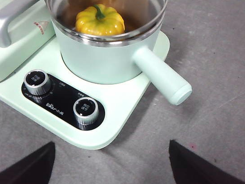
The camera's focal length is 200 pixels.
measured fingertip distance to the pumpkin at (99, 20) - 9 in
